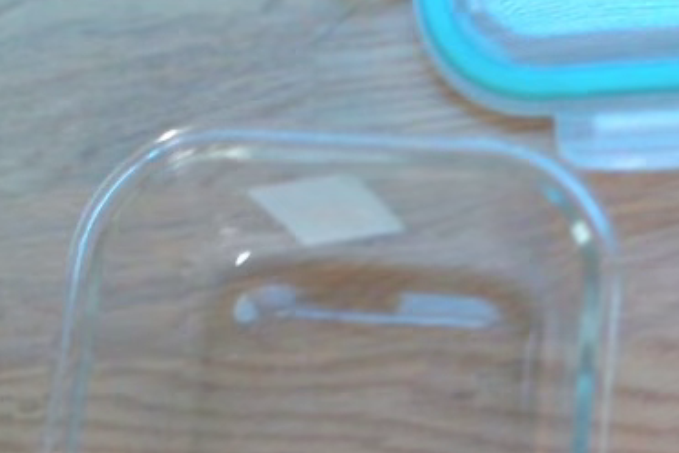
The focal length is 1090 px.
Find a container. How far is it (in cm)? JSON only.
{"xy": [325, 450], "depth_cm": 29.9}
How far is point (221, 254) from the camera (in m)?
0.311
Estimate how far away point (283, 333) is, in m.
0.306
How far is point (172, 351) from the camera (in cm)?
30.7
